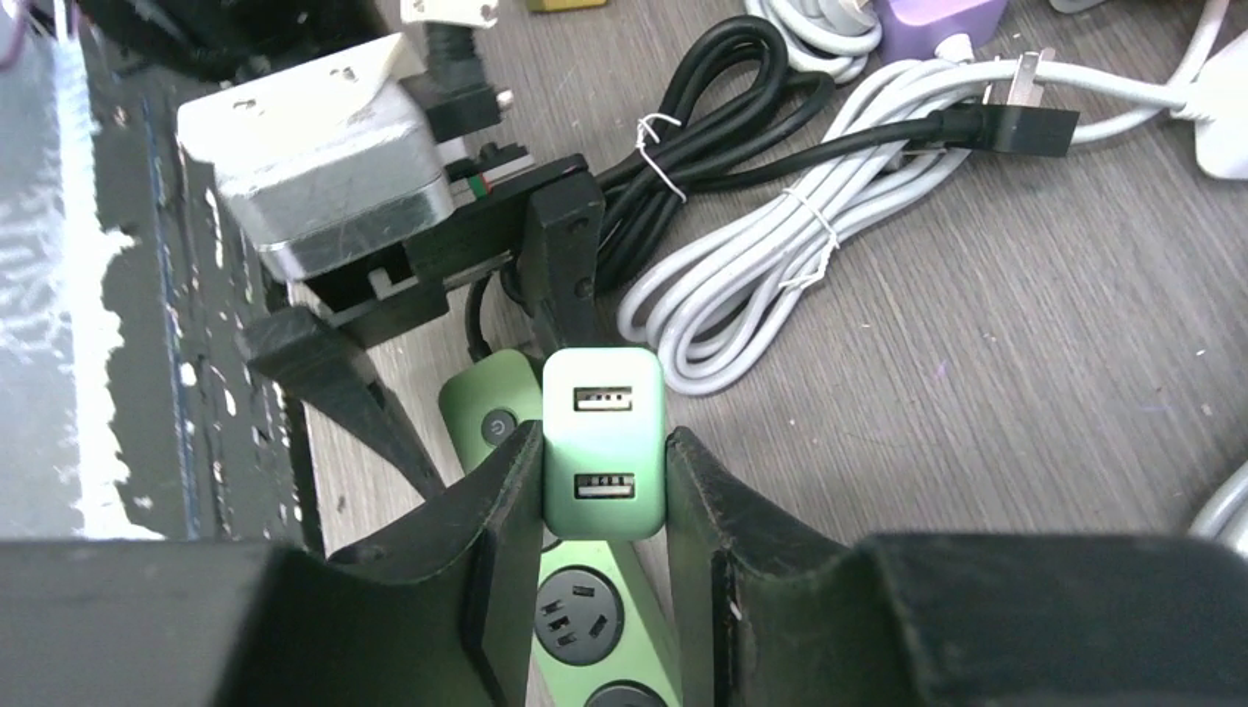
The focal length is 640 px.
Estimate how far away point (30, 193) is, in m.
0.395
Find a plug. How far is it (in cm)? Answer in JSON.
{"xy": [604, 427], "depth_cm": 13.1}
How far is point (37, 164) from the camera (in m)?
0.398
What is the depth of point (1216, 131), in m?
0.229
